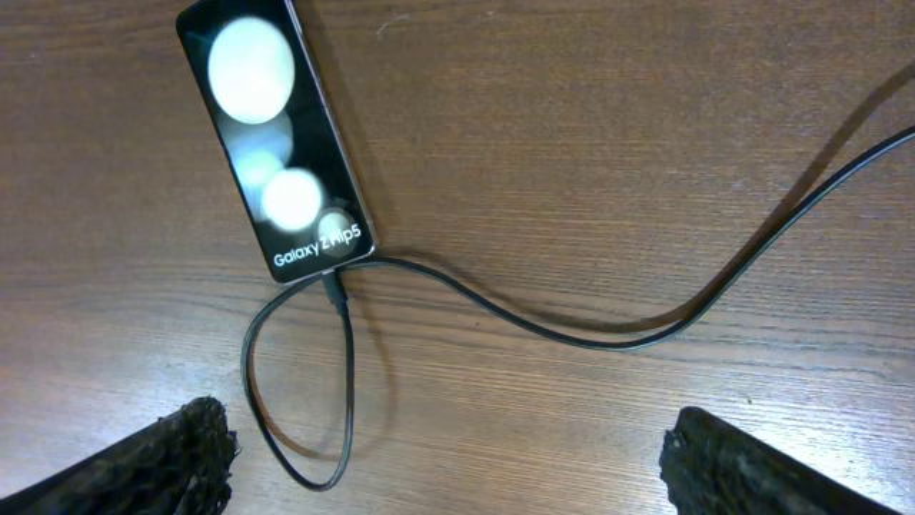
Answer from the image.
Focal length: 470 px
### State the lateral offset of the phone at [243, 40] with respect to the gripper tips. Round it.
12 cm to the left

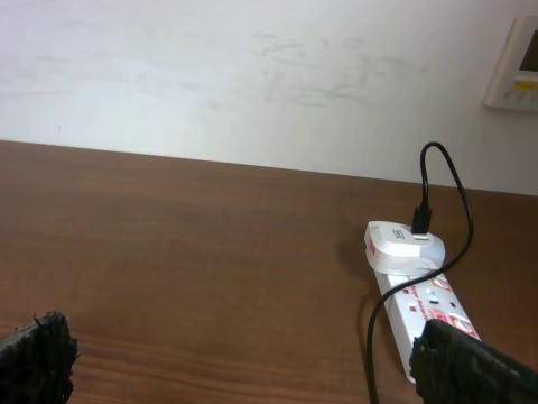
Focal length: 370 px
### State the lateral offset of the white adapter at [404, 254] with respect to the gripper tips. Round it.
15 cm to the right

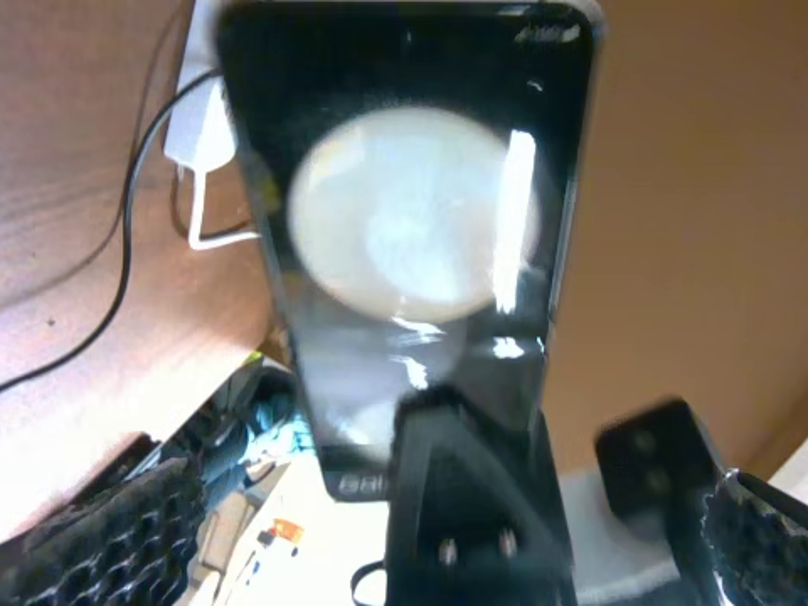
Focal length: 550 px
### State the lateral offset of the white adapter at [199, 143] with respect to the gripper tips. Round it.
18 cm to the left

